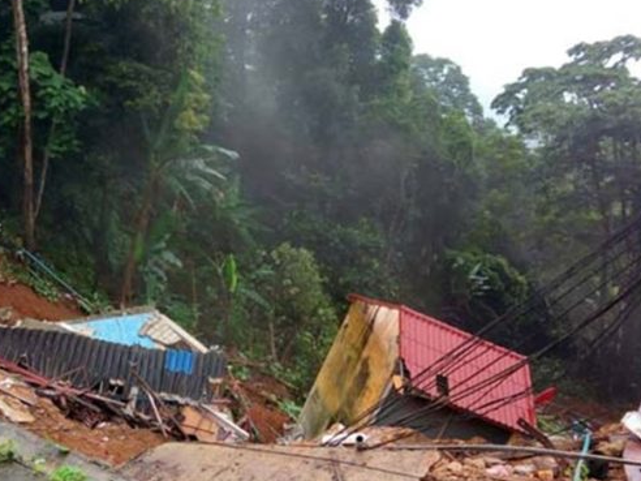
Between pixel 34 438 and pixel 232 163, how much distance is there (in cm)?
1874

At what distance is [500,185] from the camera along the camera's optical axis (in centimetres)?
2442

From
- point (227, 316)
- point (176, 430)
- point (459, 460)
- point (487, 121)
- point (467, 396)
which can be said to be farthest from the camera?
point (487, 121)

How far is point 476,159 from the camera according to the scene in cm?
2420

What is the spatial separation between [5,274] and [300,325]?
677 centimetres

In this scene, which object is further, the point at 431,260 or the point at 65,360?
the point at 431,260

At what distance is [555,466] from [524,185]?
18.4m

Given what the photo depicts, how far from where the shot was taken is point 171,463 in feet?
19.1

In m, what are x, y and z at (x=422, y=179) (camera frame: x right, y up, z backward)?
(3.17, 1.91, -23.58)

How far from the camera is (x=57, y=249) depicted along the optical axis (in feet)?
45.1

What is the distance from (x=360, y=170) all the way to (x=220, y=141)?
14.3ft

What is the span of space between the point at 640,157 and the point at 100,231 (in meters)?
13.5

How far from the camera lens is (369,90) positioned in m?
23.3

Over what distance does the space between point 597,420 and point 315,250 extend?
8.56 m

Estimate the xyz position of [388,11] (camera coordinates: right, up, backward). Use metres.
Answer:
(1.97, 6.73, -22.15)

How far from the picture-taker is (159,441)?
701 centimetres

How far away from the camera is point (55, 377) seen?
7.33m

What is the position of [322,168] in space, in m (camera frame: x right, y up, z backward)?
(0.04, 2.19, -22.79)

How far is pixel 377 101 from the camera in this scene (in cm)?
2260

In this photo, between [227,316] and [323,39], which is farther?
[323,39]

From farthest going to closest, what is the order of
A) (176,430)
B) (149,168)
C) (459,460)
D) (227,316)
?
1. (227,316)
2. (149,168)
3. (176,430)
4. (459,460)

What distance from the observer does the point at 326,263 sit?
68.5 feet
